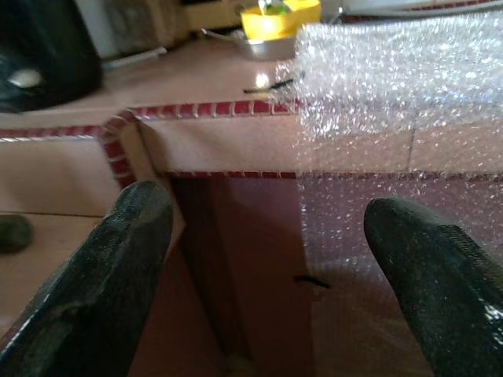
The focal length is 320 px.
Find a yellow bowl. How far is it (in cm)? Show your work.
Pixel: (264, 27)
Edge pixels: (243, 27), (320, 12)
Apparent size = √((320 − 243)² + (27 − 12)²) = 78 px
Physical size ≈ 10.6 cm
Depth = focal length × physical size ÷ apparent size = 320 × 10.6 ÷ 78 = 43.5 cm
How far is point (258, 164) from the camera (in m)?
0.342
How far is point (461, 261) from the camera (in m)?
0.063
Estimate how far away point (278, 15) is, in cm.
40.3
